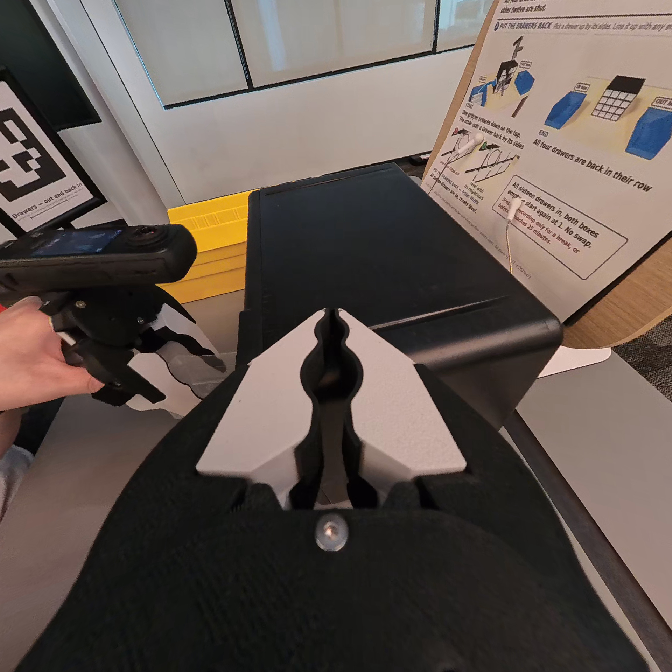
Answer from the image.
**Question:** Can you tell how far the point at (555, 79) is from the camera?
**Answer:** 232 millimeters

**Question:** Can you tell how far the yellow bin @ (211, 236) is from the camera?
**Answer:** 643 millimeters

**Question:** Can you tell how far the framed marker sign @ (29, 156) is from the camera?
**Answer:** 704 millimeters

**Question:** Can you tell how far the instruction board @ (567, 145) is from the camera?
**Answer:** 224 millimeters

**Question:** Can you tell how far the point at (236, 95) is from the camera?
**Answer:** 2237 millimeters

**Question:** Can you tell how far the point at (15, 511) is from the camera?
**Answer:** 322 millimeters

